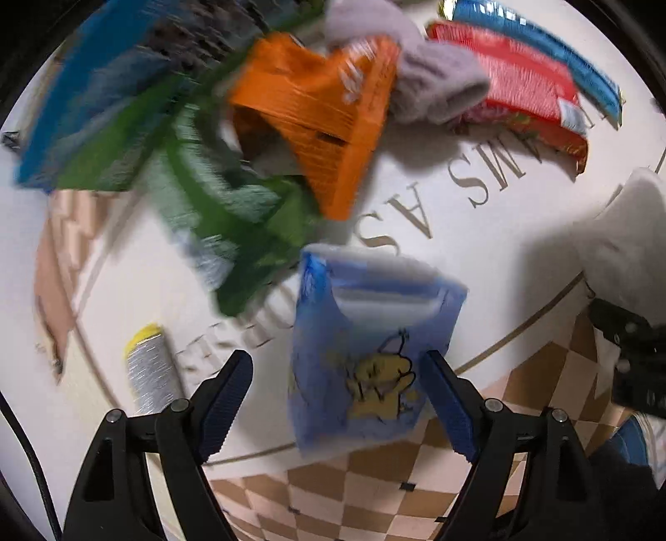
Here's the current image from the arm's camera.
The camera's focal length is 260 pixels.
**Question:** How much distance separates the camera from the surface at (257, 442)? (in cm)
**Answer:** About 14.6 cm.

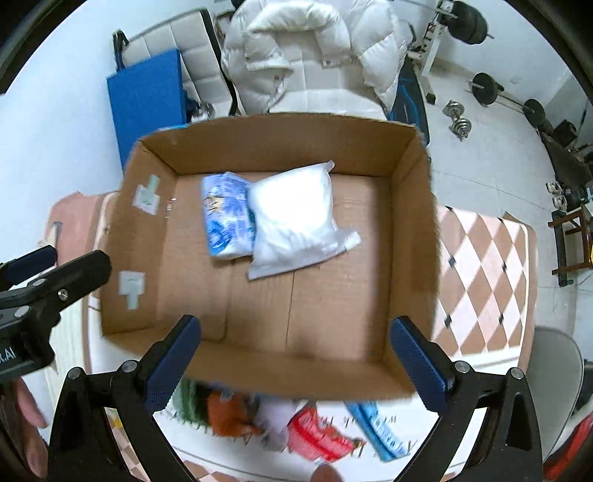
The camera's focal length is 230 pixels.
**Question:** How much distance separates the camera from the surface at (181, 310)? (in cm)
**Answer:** About 27.3 cm.

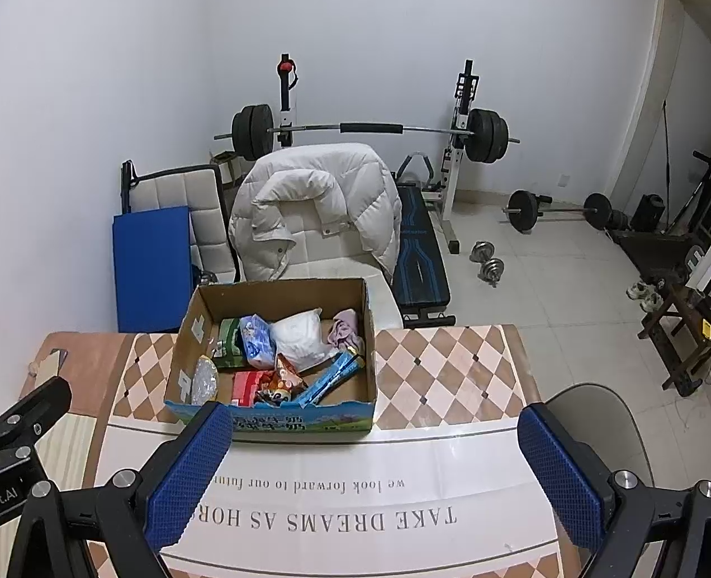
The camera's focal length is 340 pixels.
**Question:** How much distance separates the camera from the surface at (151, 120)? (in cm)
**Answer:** About 110.8 cm.

